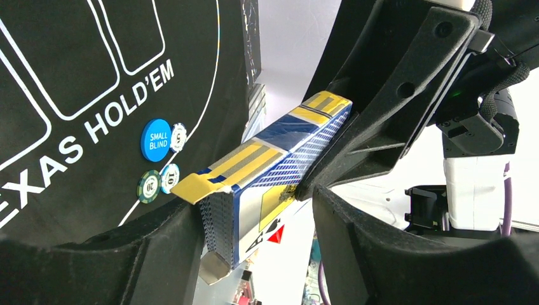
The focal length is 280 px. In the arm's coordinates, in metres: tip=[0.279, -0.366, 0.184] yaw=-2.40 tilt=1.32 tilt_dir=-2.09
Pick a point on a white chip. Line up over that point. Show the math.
White chip: pixel (178, 138)
Going straight down, the gripper lands at: (26, 146)
Error right in the picture ≈ 0.169 m
Error up in the picture ≈ -0.087 m (measured parallel to the ground, though from here the point appears above the landing spot)
Picture right, in the arm's axes = (cos(yaw), sin(yaw)) = (cos(-2.40), sin(-2.40)) = (-0.737, -0.675)
Picture up, in the arm's axes = (-sin(yaw), cos(yaw)) = (0.675, -0.737)
Move = error right × picture right + error up × picture up = 0.169 × (-0.737, -0.675) + (-0.087) × (0.675, -0.737) = (-0.183, -0.050) m
Target = tip + move = (0.279, -0.366) + (-0.183, -0.050) = (0.096, -0.416) m
Length of the move = √((-0.183)² + (-0.050)²) = 0.190 m
Already lined up (within 0.02 m)? 0.190 ≥ 0.02, so no
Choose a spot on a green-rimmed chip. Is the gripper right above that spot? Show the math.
Green-rimmed chip: pixel (149, 187)
Going straight down, the gripper lands at: (26, 146)
Error right in the picture ≈ 0.096 m
Error up in the picture ≈ -0.112 m
Picture right, in the arm's axes = (cos(yaw), sin(yaw)) = (cos(-2.40), sin(-2.40)) = (-0.737, -0.675)
Picture up, in the arm's axes = (-sin(yaw), cos(yaw)) = (0.675, -0.737)
Move = error right × picture right + error up × picture up = 0.096 × (-0.737, -0.675) + (-0.112) × (0.675, -0.737) = (-0.146, 0.018) m
Target = tip + move = (0.279, -0.366) + (-0.146, 0.018) = (0.133, -0.348) m
Length of the move = √((-0.146)² + 0.018²) = 0.147 m
Lined up (within 0.02 m)? 0.147 ≥ 0.02, so no
